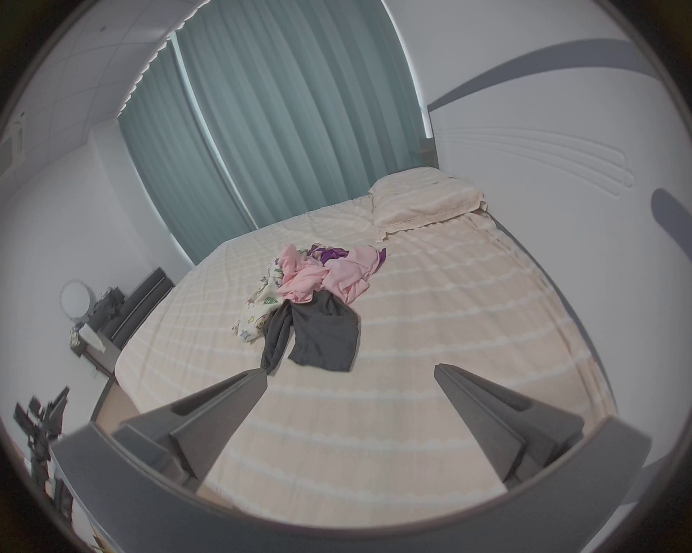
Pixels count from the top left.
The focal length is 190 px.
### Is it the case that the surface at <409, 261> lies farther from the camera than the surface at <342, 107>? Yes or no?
No.

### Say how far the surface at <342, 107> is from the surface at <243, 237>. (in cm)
~131.2cm.

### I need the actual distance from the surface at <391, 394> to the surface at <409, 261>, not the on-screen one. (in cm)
~35.6cm.

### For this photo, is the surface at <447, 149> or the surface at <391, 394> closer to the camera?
The surface at <391, 394>.

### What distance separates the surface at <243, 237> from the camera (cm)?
~147.2cm.

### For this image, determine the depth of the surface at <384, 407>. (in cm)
~25.6cm.

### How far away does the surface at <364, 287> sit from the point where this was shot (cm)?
~48.3cm.

